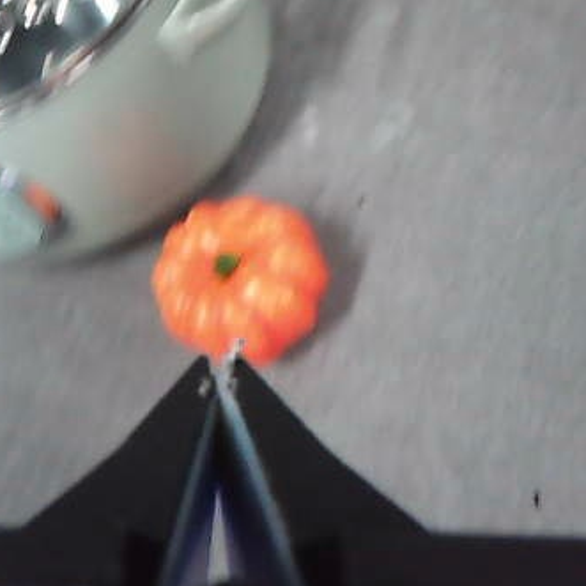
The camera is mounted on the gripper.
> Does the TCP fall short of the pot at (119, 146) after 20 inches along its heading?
No
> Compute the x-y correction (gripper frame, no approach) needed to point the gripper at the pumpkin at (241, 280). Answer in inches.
0.4 to the right / 3.2 down
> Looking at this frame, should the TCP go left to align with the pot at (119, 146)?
Yes
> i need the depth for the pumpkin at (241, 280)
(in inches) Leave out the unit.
14.2
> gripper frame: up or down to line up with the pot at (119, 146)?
down
